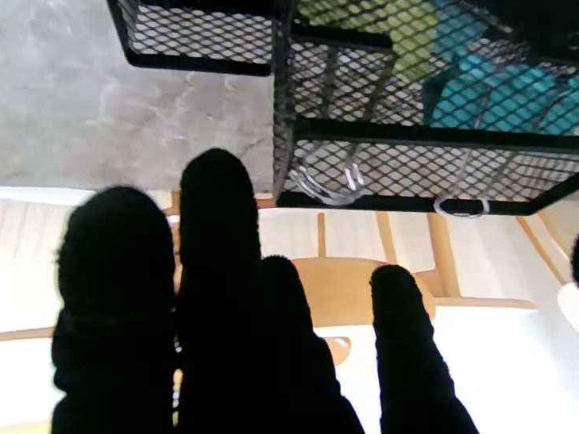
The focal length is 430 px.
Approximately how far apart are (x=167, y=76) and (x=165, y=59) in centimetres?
6.9

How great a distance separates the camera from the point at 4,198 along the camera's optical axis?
0.363 m

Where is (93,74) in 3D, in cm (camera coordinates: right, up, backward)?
(-9.8, 7.3, -22.9)

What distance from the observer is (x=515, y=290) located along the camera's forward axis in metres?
0.353

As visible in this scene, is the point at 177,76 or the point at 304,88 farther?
the point at 177,76

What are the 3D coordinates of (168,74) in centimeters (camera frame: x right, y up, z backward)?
(-6.1, 7.4, -23.0)

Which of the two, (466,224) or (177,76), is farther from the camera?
(466,224)

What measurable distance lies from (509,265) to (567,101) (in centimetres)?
28.5

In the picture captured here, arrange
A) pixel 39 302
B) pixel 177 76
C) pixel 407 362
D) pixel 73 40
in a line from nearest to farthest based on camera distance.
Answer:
pixel 407 362
pixel 73 40
pixel 177 76
pixel 39 302

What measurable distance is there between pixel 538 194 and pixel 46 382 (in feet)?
0.990

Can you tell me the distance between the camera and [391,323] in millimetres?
114

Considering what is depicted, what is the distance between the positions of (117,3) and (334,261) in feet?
0.802

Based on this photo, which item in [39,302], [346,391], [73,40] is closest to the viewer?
[73,40]

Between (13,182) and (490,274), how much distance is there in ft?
1.263

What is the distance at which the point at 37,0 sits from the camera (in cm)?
18.5

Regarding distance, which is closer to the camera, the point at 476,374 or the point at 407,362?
the point at 407,362

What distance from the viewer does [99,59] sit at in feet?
0.722

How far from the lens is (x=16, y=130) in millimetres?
280

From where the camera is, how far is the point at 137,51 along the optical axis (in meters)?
0.165

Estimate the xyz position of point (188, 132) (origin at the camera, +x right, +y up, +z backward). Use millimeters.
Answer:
(-63, 55, -284)

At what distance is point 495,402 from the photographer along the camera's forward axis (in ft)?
0.974

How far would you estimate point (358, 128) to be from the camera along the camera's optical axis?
0.347 ft

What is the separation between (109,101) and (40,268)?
15.2 cm
